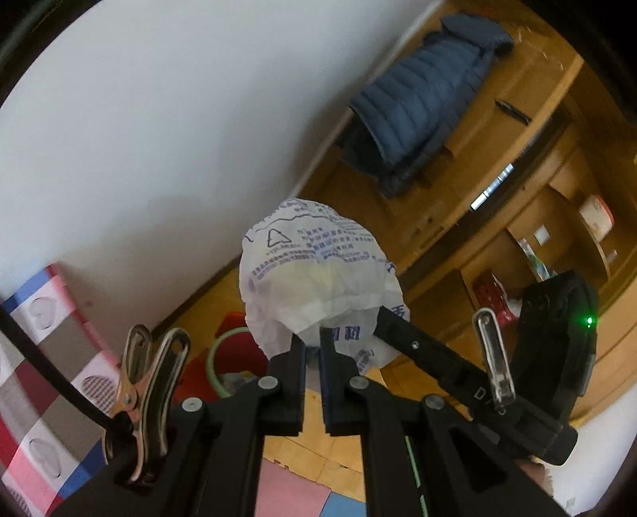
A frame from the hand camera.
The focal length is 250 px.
Question: Would you say the spot at pixel x=297, y=365 or the spot at pixel x=423, y=316 is farther from the camera? Tell me briefly.
Answer: It's the spot at pixel x=423, y=316.

Question: which one is more distant the white wall at pixel x=139, y=139 or the blue padded jacket at pixel x=422, y=100
Tell me briefly.
Answer: That would be the blue padded jacket.

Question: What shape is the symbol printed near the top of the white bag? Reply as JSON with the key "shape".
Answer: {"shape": "triangle"}

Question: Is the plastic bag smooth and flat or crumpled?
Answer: The plastic bag is crumpled.

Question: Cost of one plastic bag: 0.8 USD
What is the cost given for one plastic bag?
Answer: The cost given for one plastic bag is 0.8 USD.

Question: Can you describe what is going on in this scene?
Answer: A black gripper is holding up a crumpled white plastic bag with blue printing in a room with a pale wall. Behind it are wooden furniture with a dark blue padded jacket on it and open shelves holding a few items. A colourful checked fabric is at the lower left, and part of the floor is covered with coloured tiles or mats.

Question: Order the spot at pixel x=426, y=99 and the crumpled white plastic bag at pixel x=319, y=275 by distance to the camera: which is closest? Tell me briefly.
Answer: the crumpled white plastic bag at pixel x=319, y=275

